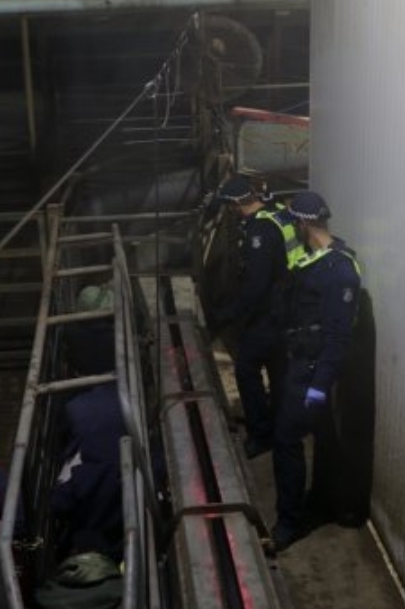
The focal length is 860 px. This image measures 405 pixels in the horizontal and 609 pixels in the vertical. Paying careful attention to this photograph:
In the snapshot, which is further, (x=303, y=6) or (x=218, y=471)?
(x=303, y=6)

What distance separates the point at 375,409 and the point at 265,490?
110 cm

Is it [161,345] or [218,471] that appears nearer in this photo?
[218,471]

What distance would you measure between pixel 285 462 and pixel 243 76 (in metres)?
6.06

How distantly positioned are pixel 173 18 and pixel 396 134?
7.50m

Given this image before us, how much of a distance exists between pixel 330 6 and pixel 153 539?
3.59 meters

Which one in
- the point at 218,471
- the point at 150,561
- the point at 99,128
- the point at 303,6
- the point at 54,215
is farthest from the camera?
the point at 99,128

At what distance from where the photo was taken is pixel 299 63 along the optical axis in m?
11.8

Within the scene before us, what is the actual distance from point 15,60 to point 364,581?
8.83 m

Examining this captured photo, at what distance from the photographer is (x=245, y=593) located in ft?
11.5

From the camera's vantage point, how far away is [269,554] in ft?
13.3

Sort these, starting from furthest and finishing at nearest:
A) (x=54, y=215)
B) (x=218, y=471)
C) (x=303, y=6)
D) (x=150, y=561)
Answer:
1. (x=303, y=6)
2. (x=54, y=215)
3. (x=218, y=471)
4. (x=150, y=561)

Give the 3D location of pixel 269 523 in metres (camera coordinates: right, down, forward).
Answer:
(0.42, 1.38, 5.53)

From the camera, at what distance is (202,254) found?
7.67 meters

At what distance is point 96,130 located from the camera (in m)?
11.7

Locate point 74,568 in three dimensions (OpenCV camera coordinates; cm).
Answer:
(-50, 103, 342)

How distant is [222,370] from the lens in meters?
7.40

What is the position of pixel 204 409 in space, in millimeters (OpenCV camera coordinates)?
(9, 619, 5117)

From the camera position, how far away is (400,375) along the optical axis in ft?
15.2

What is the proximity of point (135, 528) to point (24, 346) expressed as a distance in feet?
16.3

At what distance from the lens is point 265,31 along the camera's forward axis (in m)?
11.5

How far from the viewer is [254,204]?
6.05 m

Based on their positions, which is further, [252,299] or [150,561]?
[252,299]
